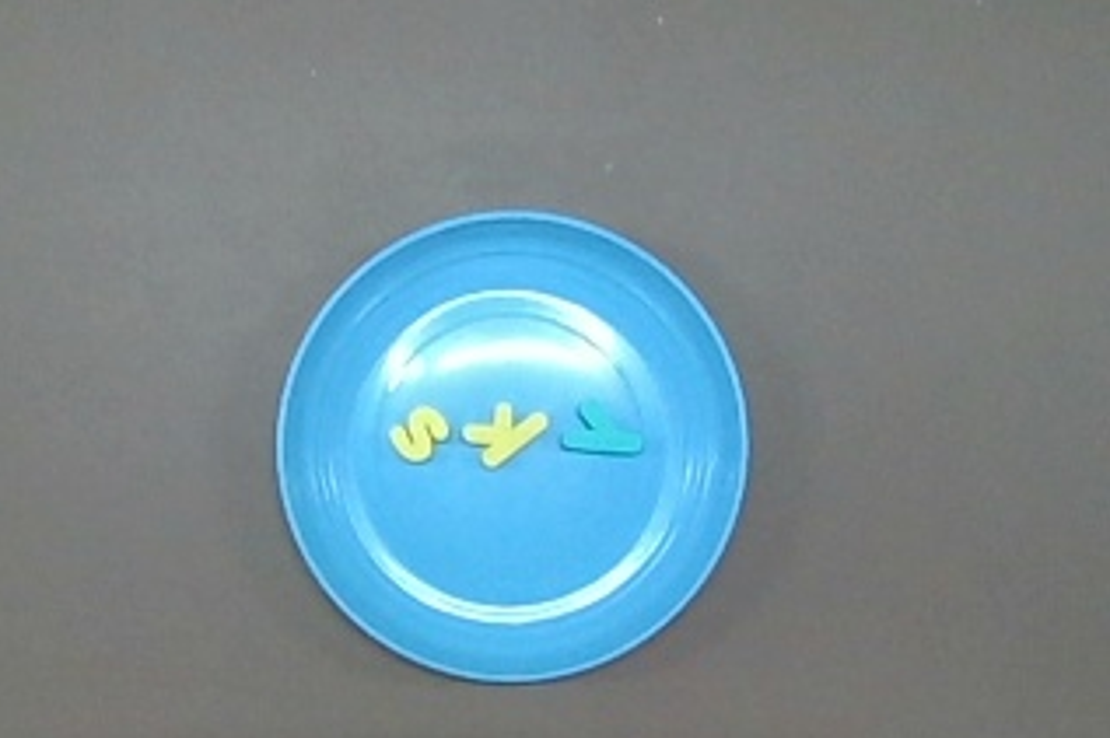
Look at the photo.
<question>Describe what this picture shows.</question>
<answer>A round blue plate sits on a grey-brown surface with a few small, colourful letter shapes lying in a row on it.</answer>
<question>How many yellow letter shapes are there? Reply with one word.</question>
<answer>Two</answer>
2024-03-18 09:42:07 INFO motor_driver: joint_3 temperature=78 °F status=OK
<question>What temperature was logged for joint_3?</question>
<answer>78 °F</answer>
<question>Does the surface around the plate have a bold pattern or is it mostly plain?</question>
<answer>It is mostly plain, with just a few tiny pale specks.</answer>
<question>The blue plate at (512, 592) — how wide is it in reality, in inches? Number only.</question>
<answer>7.8</answer>
